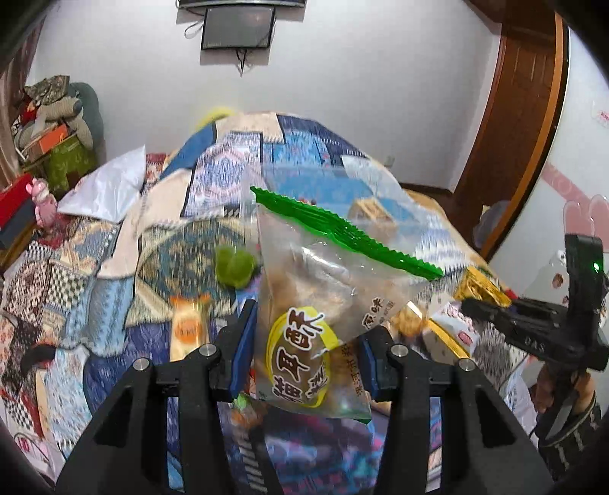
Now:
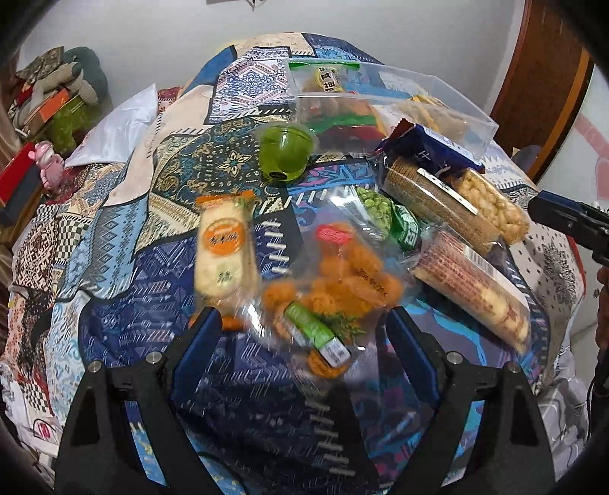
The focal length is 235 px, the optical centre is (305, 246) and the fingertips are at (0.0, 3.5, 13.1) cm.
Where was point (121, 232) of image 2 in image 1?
[113, 303]
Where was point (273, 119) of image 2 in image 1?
[234, 225]
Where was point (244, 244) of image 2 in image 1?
[202, 337]
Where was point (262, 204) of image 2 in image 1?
[216, 306]
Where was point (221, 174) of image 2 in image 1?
[190, 274]
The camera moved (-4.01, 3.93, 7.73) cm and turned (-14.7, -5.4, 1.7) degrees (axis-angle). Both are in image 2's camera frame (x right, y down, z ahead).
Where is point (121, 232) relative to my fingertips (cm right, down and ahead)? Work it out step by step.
Match in image 1: (113, 303)
Lens distortion: too large to triangulate
Depth ≈ 21.0 cm
Right of the camera ≈ -21.2 cm
Down from the camera ≈ -1.6 cm
From the fingertips = (right, down, depth) - fingertips = (-21.2, -1.6, 21.0) - (0.0, 3.5, 13.1) = (-21.2, -5.1, 7.9) cm
Between the fingers? no
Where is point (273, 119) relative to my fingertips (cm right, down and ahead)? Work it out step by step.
Match in image 1: (234, 225)
Lens distortion: too large to triangulate
Depth ≈ 27.0 cm
Right of the camera ≈ -4.1 cm
Down from the camera ≈ -16.3 cm
From the fingertips = (right, down, depth) - fingertips = (-4.1, -16.3, 27.0) - (0.0, 3.5, 13.1) = (-4.1, -19.8, 13.9) cm
Between the fingers? no
